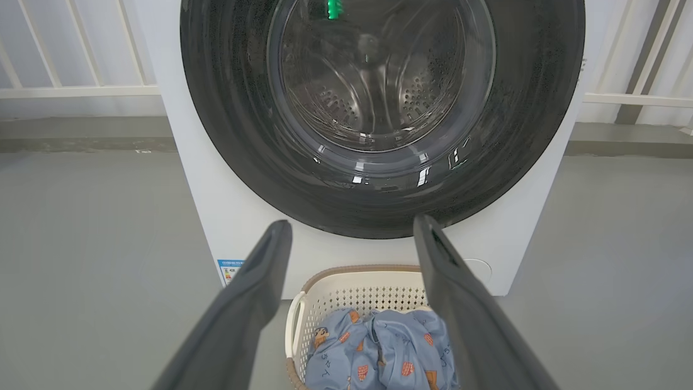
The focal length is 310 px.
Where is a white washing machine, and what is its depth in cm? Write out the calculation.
Position in the image: (369, 70)
Endpoints: (170, 124), (573, 124)
Span in pixels = 573 - 170 = 403 px
Physical span ≈ 56.8 cm
Distance from the camera = focal length * physical span / span in pixels = 310 * 56.8 / 403 = 43.7 cm
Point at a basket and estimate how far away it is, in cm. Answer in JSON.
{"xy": [366, 287], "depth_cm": 55.4}
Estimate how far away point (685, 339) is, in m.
0.55
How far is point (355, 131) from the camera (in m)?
0.48
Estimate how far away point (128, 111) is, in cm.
134.9
